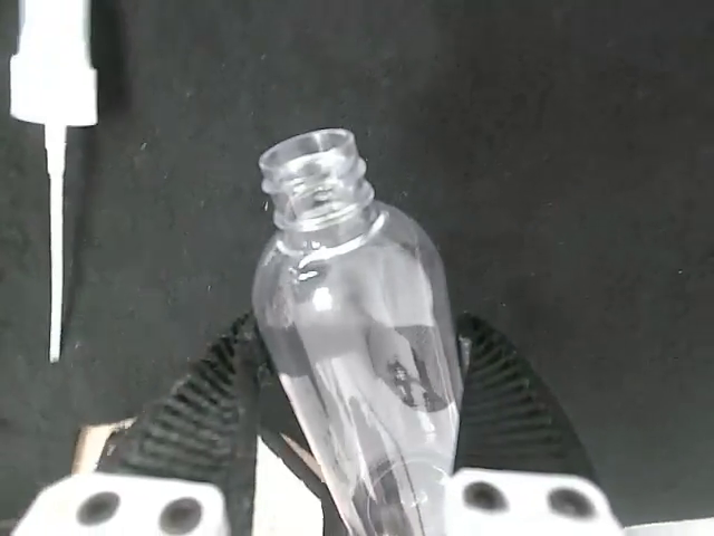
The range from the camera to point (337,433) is 12.4 cm.
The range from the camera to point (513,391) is 10.0 cm.
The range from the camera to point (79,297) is 19.5 cm.
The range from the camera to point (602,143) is 18.0 cm.
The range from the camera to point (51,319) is 19.8 cm.
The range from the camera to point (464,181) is 18.2 cm.
